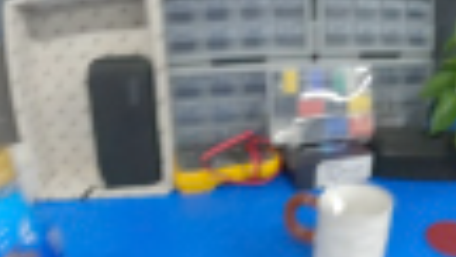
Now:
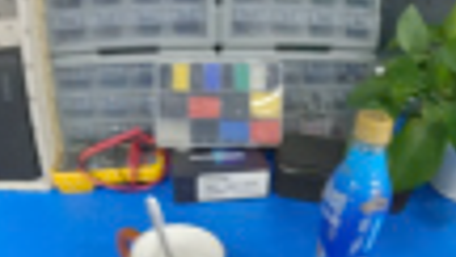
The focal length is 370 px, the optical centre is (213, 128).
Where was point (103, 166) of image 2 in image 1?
[226, 164]
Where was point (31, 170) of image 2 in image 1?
[152, 174]
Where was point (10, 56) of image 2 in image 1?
[137, 62]
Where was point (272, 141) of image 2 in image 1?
[366, 133]
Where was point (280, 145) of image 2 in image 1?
[373, 136]
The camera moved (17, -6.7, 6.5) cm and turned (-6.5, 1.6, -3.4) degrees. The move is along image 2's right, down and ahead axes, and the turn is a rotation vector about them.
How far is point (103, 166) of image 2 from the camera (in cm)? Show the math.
Match in image 1: (226, 164)
Lens distortion: small
Corrected for the turn = (226, 164) rotated by (6.5, -1.6, 3.4) degrees = (215, 122)
Shift in x = 215 - 103 = 112 px
Pixels from centre = 215 - 213 = 2 px
Depth = (focal length * move right - pixels from centre * move ahead) / shift = (370 * 17 - 2 * 6.5) / 112 = (6290 - 13) / 112 = 6277 / 112 = 56.0 cm
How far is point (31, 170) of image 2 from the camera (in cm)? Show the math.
Match in image 1: (152, 174)
Lens distortion: too large to triangulate
Depth by eye ≈ 54.4 cm
